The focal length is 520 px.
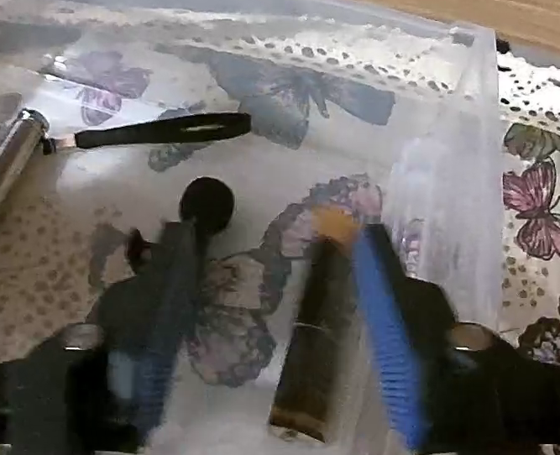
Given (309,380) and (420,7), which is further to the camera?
(420,7)

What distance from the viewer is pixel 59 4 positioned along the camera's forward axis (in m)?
0.229

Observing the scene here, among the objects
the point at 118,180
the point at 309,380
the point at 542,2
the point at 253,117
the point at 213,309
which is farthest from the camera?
the point at 542,2

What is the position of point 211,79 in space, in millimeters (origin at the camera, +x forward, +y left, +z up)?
(239, 33, 70)

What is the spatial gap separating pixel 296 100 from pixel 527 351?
0.150 m

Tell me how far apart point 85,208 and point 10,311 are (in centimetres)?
5.2

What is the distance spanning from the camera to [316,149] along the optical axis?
0.730 feet

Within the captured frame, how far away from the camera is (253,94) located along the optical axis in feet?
0.776

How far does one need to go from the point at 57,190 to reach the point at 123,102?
56mm

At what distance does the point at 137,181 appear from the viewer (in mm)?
206

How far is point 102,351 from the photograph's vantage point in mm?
82

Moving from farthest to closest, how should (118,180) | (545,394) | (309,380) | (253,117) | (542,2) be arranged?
1. (542,2)
2. (253,117)
3. (118,180)
4. (309,380)
5. (545,394)

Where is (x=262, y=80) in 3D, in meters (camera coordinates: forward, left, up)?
(0.241, 0.008, 0.070)

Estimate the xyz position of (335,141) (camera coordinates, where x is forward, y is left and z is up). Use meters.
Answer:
(0.226, -0.024, 0.038)

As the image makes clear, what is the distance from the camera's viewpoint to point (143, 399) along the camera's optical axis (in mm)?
76

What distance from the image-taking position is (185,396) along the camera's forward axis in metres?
0.162

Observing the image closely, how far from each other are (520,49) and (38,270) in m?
0.259

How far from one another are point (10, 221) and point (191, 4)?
0.112m

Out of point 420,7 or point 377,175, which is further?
point 420,7

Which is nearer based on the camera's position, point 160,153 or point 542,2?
point 160,153

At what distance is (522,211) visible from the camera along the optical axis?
0.688 feet

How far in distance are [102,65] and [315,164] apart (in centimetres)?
11.9

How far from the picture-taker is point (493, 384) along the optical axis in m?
0.077
